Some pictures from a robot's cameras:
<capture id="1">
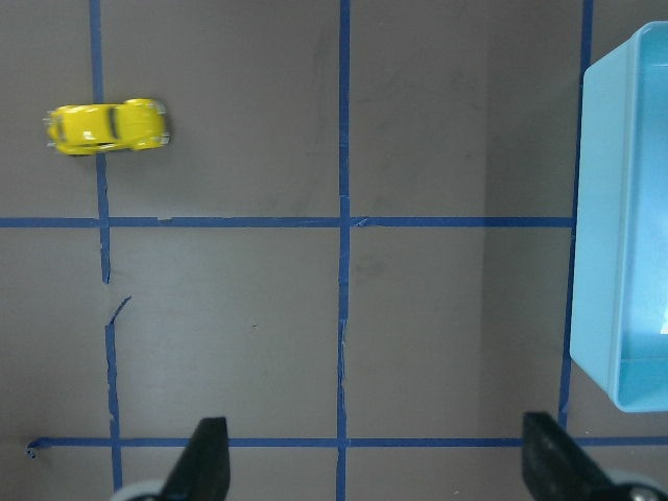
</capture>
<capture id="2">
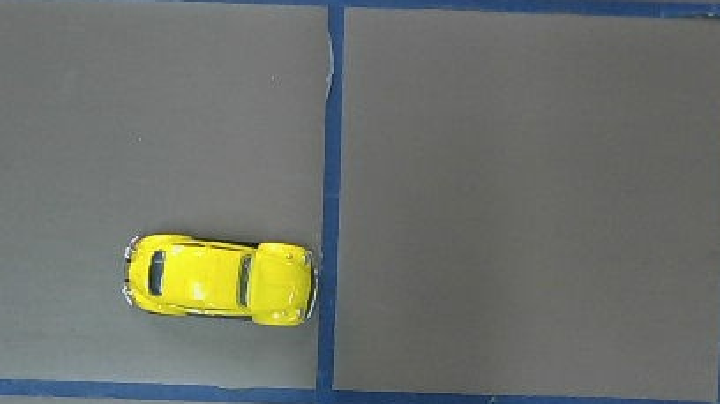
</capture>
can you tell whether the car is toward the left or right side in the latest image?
left
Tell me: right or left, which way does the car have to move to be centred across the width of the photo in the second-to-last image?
right
